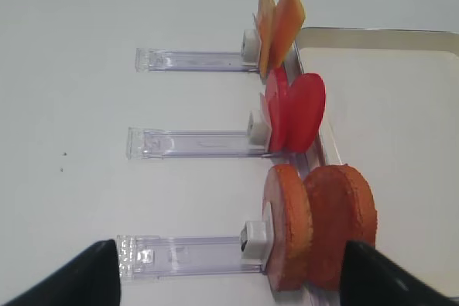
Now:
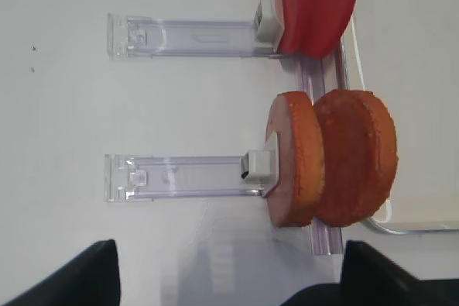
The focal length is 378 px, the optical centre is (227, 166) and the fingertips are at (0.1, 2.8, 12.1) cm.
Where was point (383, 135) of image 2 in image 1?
[359, 191]
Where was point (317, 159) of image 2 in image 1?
[304, 209]
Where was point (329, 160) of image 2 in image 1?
[318, 225]
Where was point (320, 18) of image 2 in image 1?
[298, 116]
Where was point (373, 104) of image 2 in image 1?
[348, 170]
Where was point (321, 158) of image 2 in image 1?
[307, 208]
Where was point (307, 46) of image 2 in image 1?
[292, 141]
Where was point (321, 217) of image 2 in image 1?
[318, 280]
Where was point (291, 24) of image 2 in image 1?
[276, 124]
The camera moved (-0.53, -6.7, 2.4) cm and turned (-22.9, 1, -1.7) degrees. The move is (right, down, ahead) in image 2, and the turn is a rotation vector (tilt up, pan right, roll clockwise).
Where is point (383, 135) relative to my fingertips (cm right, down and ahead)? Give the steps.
Same point in image 1: (359, 191)
Lens distortion: small
Without the rotation = (359, 191) rotated by (22.9, -1, 1.7) degrees = (360, 39)
Disparity in y = 39 - 135 = -96 px
Pixels from centre = 39 - 166 = -127 px
Depth = (focal length * move down - pixels from centre * move ahead) / disparity = (378 * (-6.7) - (-127) * 2.4) / (-96) = (-2532.6 - (-304.8)) / (-96) = -2227.8 / (-96) = 23.2 cm
Right of the camera = (x - centre x) * depth / focal length = (383 - 227) * 23.2 / 378 = 9.6 cm
Down from the camera = (y - centre y) * depth / focal length = (135 - 166) * 23.2 / 378 = -1.9 cm
Offset = (right, down, depth) - fingertips = (9.6, -1.9, 23.2) - (0.1, 2.8, 12.1) = (9.5, -4.7, 11.1) cm
Would closing now pinch that exact spot? no
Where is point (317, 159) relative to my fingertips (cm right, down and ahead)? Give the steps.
Same point in image 1: (304, 209)
Lens distortion: small
Without the rotation = (304, 209) rotated by (22.9, -1, 1.7) degrees = (301, 57)
Disparity in y = 57 - 159 = -102 px
Pixels from centre = 57 - 166 = -109 px
Depth = (focal length * move down - pixels from centre * move ahead) / disparity = (378 * (-6.7) - (-109) * 2.4) / (-102) = (-2532.6 - (-261.6)) / (-102) = -2271 / (-102) = 22.3 cm
Right of the camera = (x - centre x) * depth / focal length = (317 - 227) * 22.3 / 378 = 5.3 cm
Down from the camera = (y - centre y) * depth / focal length = (159 - 166) * 22.3 / 378 = -0.4 cm
Offset = (right, down, depth) - fingertips = (5.3, -0.4, 22.3) - (0.1, 2.8, 12.1) = (5.2, -3.2, 10.2) cm
Would closing now pinch that exact spot? no
